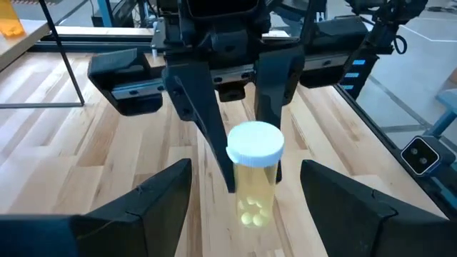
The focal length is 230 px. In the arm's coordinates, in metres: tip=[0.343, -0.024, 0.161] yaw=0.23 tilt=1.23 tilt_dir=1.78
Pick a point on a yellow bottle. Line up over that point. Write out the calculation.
Yellow bottle: at (254, 138)
Going straight down, the gripper lands at: (251, 170)
Gap right in the picture ≈ 0.002 m
Gap up in the picture ≈ 0.012 m
Picture right, in the arm's axes = (cos(yaw), sin(yaw)) = (cos(0.23), sin(0.23)) = (0.974, 0.228)
Picture up, in the arm's axes = (-sin(yaw), cos(yaw)) = (-0.228, 0.974)
Move = gap right × picture right + gap up × picture up = 0.002 × (0.974, 0.228) + 0.012 × (-0.228, 0.974) = (-0.001, 0.012) m
New position = tip + move = (0.343, -0.024) + (-0.001, 0.012) = (0.342, -0.012) m
Distance to move = √((-0.001)² + 0.012²) = 0.012 m
Lined up to begin with (within 0.02 m)? 0.012 < 0.02, so yes
